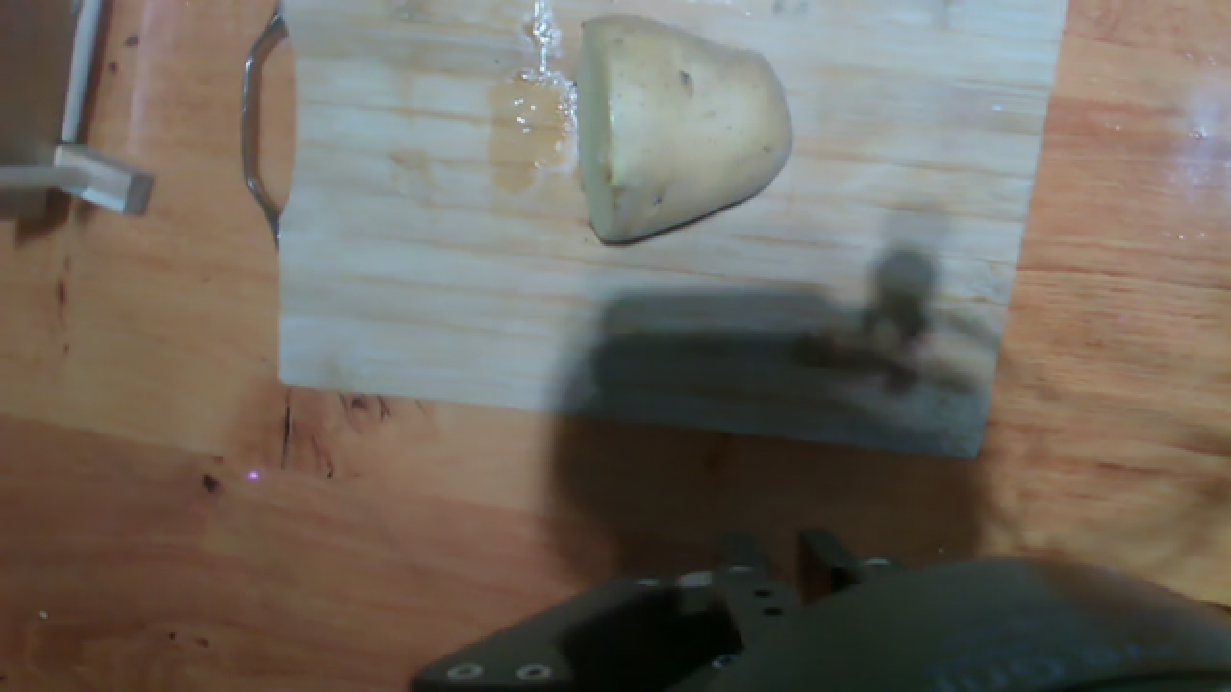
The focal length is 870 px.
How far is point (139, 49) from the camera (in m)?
0.399
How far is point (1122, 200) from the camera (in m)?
0.400
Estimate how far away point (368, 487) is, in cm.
44.3
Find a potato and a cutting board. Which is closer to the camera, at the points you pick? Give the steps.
Potato: at (681, 97), depth ≈ 32.5 cm
Cutting board: at (797, 320), depth ≈ 40.2 cm
Depths: 32.5 < 40.2
Answer: potato
